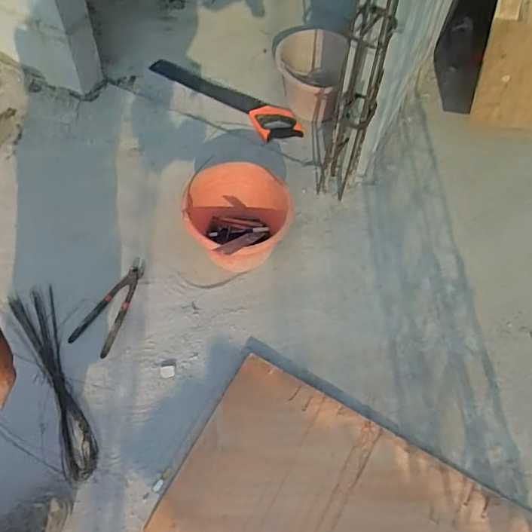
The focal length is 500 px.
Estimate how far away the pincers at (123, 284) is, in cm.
113.9
